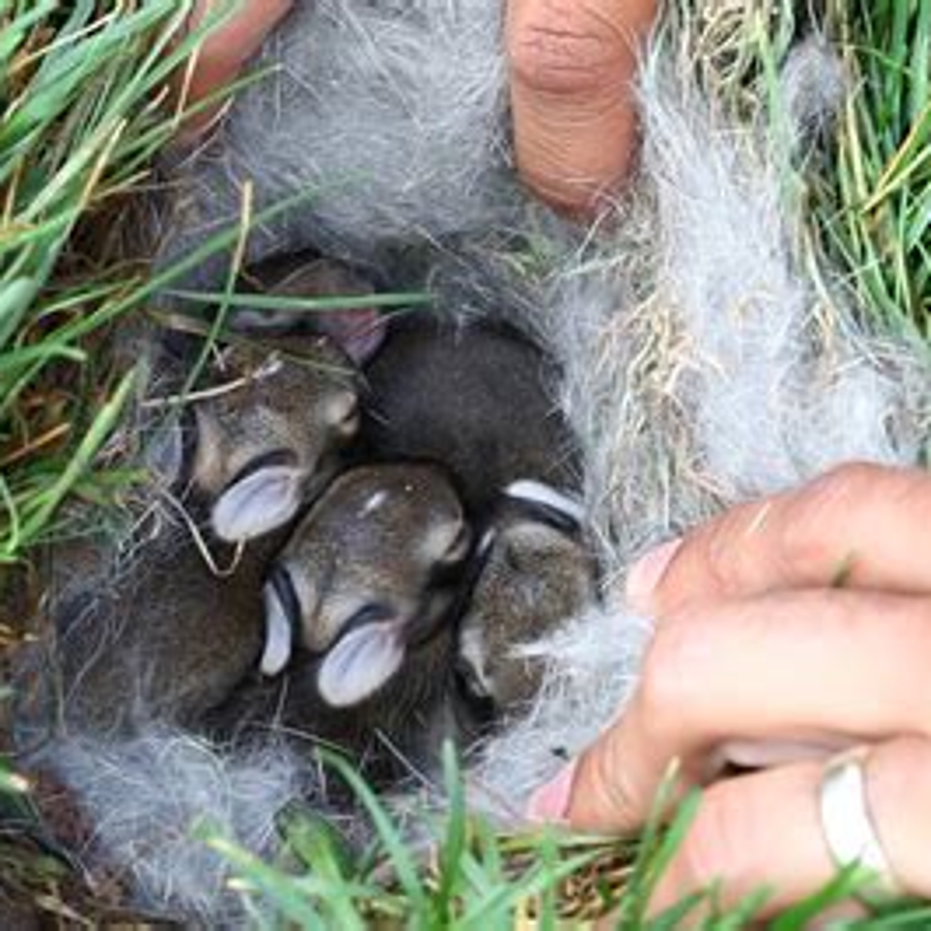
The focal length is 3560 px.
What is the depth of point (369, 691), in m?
0.629
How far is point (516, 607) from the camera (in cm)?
63.7
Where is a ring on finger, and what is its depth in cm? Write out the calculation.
Location: (852, 820)
Opposite edges: (834, 757), (873, 894)
Span in the image = √((873 - 834)² + (894 - 757)²) = 142 px
True span ≈ 2.0 cm
Depth = focal length × true span / span in the image = 3560 × 2.0 / 142 = 50.1 cm
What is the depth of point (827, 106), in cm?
60.8
